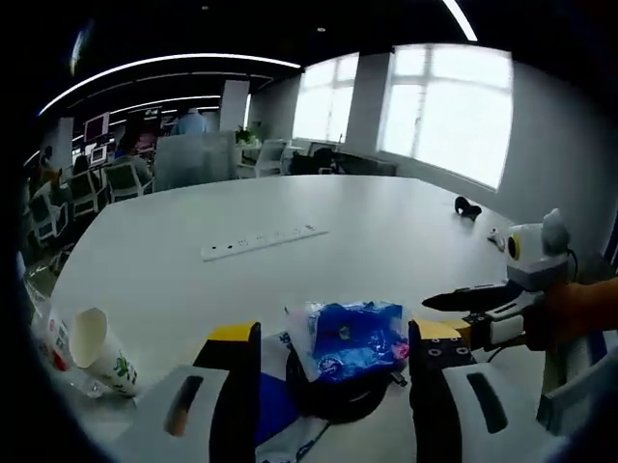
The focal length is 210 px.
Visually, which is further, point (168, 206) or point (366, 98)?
point (366, 98)

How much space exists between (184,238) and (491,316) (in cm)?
52.1

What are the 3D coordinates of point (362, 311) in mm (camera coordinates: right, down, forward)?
(36, 78, 207)

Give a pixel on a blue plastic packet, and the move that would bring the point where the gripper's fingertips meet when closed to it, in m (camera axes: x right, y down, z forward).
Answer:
[350,338], offset (0.024, 0.048, 0.061)

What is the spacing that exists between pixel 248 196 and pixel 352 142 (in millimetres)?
2731

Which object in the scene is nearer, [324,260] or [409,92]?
[324,260]

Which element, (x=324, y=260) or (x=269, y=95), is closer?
(x=324, y=260)

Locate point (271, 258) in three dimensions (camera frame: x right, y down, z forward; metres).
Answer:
(-0.103, 0.036, 0.362)

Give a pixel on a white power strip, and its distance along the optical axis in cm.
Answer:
(260, 241), 40.8 cm

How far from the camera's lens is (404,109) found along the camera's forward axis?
7.232 ft

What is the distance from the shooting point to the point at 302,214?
56.4 cm

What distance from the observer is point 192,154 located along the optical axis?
30.78 inches

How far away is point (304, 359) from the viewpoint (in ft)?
0.479

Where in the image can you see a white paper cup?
[98,347]

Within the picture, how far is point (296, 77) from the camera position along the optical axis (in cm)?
357.2

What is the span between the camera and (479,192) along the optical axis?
174.3cm

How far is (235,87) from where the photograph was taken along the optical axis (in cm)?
370.9

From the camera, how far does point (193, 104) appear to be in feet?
12.339

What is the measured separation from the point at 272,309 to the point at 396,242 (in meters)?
0.344

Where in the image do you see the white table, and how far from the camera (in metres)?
(290, 207), 0.598 metres

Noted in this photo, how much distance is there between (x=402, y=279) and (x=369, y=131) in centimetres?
285.2
